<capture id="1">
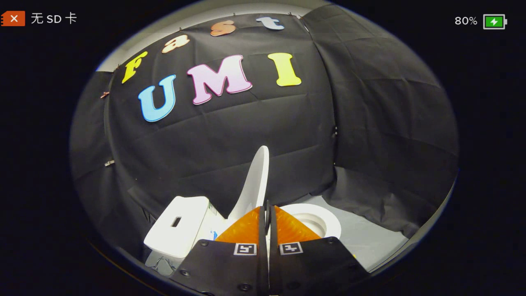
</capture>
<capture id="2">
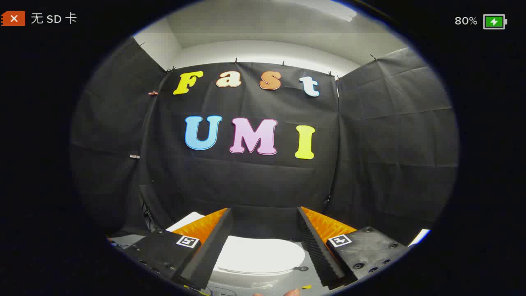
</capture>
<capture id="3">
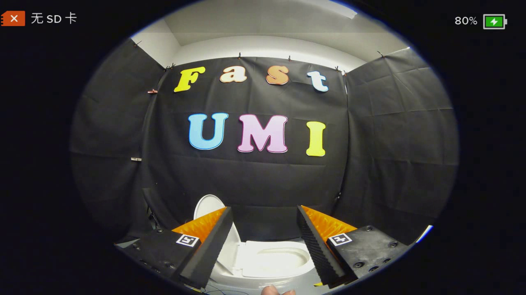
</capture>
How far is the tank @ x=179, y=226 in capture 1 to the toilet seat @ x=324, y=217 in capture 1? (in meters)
0.535
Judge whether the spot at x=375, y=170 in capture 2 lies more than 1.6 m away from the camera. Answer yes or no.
no
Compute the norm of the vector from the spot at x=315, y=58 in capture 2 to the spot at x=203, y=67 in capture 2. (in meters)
1.333
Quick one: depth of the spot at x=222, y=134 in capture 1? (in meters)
0.753
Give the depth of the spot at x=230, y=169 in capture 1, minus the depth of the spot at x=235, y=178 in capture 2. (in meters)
-0.184
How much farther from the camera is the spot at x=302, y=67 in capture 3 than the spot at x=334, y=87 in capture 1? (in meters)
0.249
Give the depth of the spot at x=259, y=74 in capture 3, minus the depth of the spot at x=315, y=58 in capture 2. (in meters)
-0.196
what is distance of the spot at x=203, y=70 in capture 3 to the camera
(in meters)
0.948
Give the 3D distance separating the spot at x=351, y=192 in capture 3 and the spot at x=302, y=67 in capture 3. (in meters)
1.447
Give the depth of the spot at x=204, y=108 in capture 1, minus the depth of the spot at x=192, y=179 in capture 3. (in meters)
-0.222
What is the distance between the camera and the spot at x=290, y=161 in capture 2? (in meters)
1.072
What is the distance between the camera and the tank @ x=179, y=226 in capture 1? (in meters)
0.314
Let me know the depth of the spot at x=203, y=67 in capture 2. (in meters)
1.028
